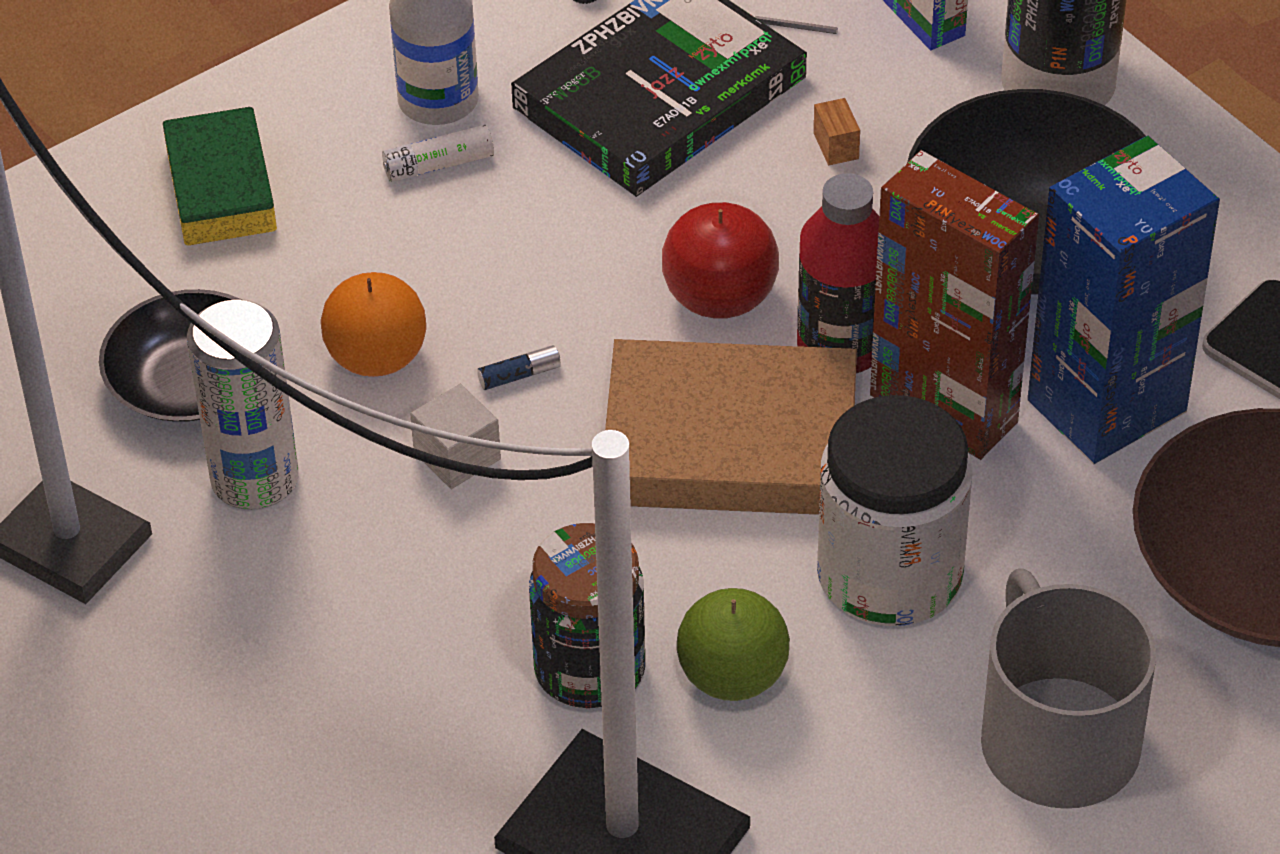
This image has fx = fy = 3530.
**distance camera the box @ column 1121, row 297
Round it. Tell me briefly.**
Maybe 2.0 metres.

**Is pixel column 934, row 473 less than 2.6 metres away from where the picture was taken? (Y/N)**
Y

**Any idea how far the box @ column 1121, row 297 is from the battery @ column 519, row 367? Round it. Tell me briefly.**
About 0.4 metres, straight-line.

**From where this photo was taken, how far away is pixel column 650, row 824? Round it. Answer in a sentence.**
Its depth is about 1.9 metres.

